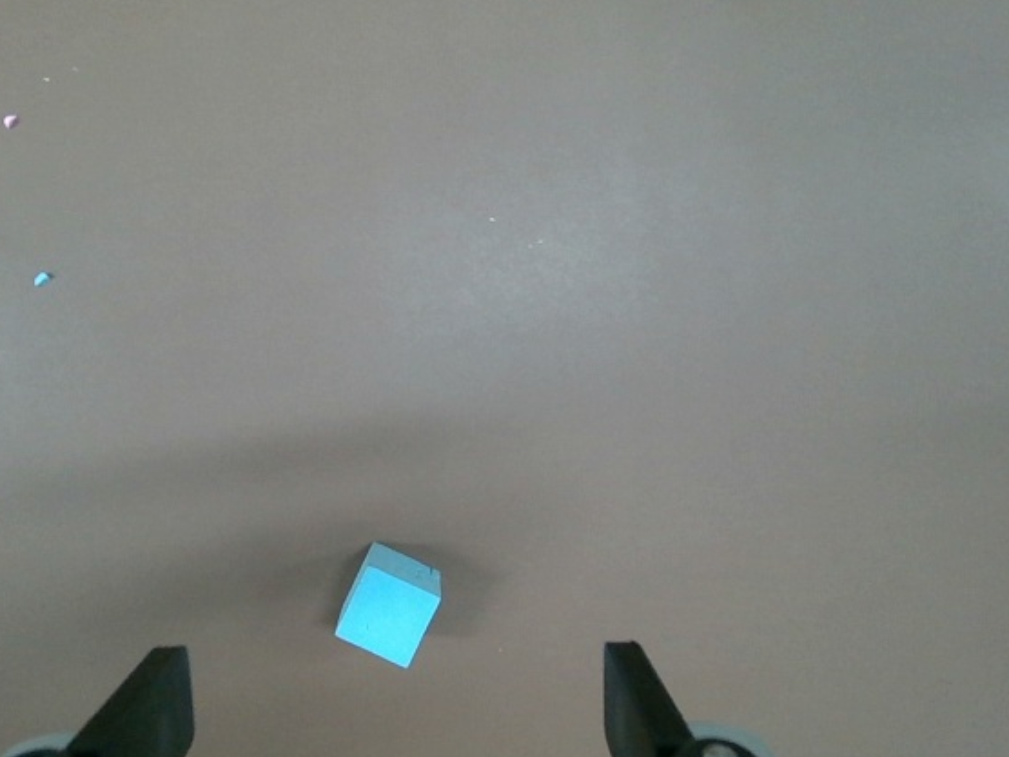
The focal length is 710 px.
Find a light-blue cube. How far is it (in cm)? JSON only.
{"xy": [394, 598], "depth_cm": 50.2}
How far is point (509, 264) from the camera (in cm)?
54.3
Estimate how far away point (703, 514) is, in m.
0.563
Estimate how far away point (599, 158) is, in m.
0.537
